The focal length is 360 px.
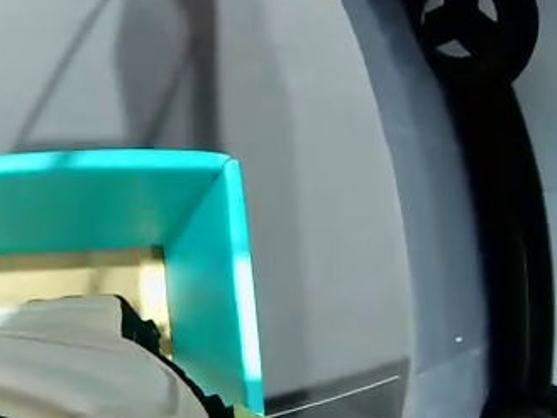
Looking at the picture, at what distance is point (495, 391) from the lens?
1799 mm

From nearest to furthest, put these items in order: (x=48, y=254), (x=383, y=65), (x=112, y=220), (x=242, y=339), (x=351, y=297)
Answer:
1. (x=242, y=339)
2. (x=112, y=220)
3. (x=48, y=254)
4. (x=351, y=297)
5. (x=383, y=65)

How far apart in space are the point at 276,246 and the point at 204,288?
0.485 ft

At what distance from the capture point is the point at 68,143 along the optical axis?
25.6 centimetres

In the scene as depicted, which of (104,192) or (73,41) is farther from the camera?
(73,41)

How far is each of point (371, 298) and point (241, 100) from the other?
0.245 m

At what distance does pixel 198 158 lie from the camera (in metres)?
0.155

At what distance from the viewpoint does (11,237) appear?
0.179 metres

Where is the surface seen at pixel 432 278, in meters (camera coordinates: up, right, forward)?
(-0.307, 0.766, 1.630)

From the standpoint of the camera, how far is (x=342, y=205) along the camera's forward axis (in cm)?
37.9

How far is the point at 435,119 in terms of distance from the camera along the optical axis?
1.983 metres

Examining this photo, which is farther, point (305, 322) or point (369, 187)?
point (369, 187)

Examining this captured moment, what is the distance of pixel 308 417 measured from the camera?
0.300 m

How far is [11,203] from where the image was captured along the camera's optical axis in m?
0.139

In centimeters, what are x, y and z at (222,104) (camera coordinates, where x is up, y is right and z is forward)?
(10.3, -5.1, 33.7)

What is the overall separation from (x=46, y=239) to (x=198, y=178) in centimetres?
12.2

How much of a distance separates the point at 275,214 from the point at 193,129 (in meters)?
0.107

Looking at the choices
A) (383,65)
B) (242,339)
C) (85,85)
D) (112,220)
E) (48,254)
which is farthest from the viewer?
(383,65)

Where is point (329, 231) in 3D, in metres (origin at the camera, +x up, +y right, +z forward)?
(-0.021, 0.051, 0.360)

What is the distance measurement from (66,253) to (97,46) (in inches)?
7.97

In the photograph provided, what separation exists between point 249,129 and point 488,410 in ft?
7.763

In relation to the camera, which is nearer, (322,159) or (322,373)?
(322,373)

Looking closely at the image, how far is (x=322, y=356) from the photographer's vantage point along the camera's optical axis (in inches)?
12.70
